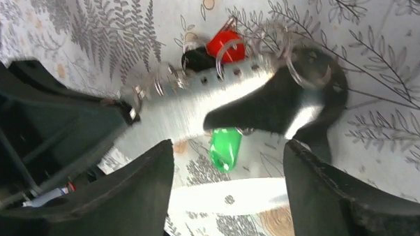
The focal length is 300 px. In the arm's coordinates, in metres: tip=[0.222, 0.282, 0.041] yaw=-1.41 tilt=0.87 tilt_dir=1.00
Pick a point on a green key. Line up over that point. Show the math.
Green key: pixel (225, 147)
Where the gripper would land: (269, 125)
Offset right in the picture ≈ -0.032 m
Offset up in the picture ≈ -0.022 m
Picture right, in the arm's axes = (cos(yaw), sin(yaw)) = (cos(-1.41), sin(-1.41)) = (0.160, -0.987)
Picture up, in the arm's axes = (-sin(yaw), cos(yaw)) = (0.987, 0.160)
Move = offset right · picture right + offset up · picture up = -0.032 · (0.160, -0.987) + (-0.022) · (0.987, 0.160) = (-0.027, 0.028) m
Target = tip + move = (0.222, 0.282) + (-0.027, 0.028) = (0.195, 0.310) m
Length of the move = √((-0.027)² + 0.028²) = 0.039 m
Lined up to begin with (within 0.02 m)? 0.039 ≥ 0.02, so no
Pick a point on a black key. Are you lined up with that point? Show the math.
Black key: pixel (198, 60)
Where the gripper would land: (269, 125)
Offset right in the picture ≈ -0.043 m
Offset up in the picture ≈ 0.035 m
Picture right, in the arm's axes = (cos(yaw), sin(yaw)) = (cos(-1.41), sin(-1.41)) = (0.160, -0.987)
Picture up, in the arm's axes = (-sin(yaw), cos(yaw)) = (0.987, 0.160)
Move = offset right · picture right + offset up · picture up = -0.043 · (0.160, -0.987) + 0.035 · (0.987, 0.160) = (0.028, 0.048) m
Target = tip + move = (0.222, 0.282) + (0.028, 0.048) = (0.250, 0.330) m
Length of the move = √(0.028² + 0.048²) = 0.056 m
Lined up (within 0.02 m)? 0.056 ≥ 0.02, so no
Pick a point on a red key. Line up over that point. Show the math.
Red key: pixel (220, 41)
Where the gripper would land: (269, 125)
Offset right in the picture ≈ -0.032 m
Offset up in the picture ≈ 0.046 m
Picture right, in the arm's axes = (cos(yaw), sin(yaw)) = (cos(-1.41), sin(-1.41)) = (0.160, -0.987)
Picture up, in the arm's axes = (-sin(yaw), cos(yaw)) = (0.987, 0.160)
Move = offset right · picture right + offset up · picture up = -0.032 · (0.160, -0.987) + 0.046 · (0.987, 0.160) = (0.040, 0.039) m
Target = tip + move = (0.222, 0.282) + (0.040, 0.039) = (0.262, 0.321) m
Length of the move = √(0.040² + 0.039²) = 0.056 m
Lined up to begin with (within 0.02 m)? 0.056 ≥ 0.02, so no
